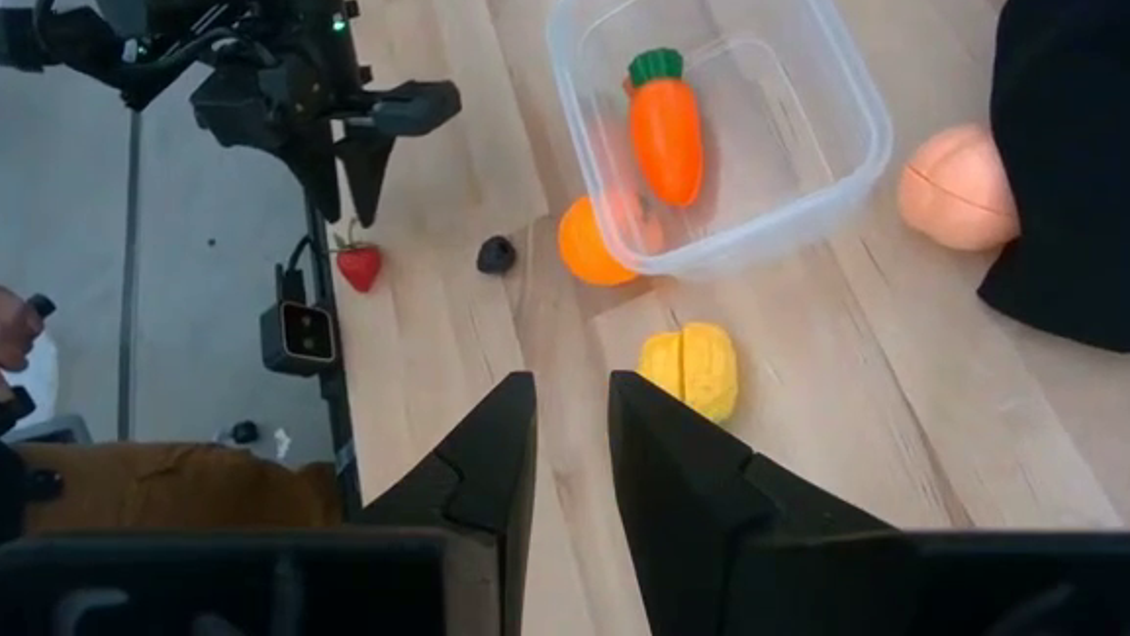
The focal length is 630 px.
Q: In a copy of this image mirrored top-to-bottom, is the carrot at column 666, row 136 to the right or left of the strawberry at column 357, row 261?
A: right
Q: If the image's left-right axis were reversed, which side of the peach-coloured ball would the carrot be on: right or left?
A: right
Q: The arm nudges the strawberry at column 357, row 261 directly toward the peach-coloured ball. In which image direction does the strawberry at column 357, row 261 move, right or left?
A: right
Q: In a depth image where larger numbers mean farther from the camera, which would have the larger value, the peach-coloured ball or the strawberry at column 357, row 261?
A: the strawberry
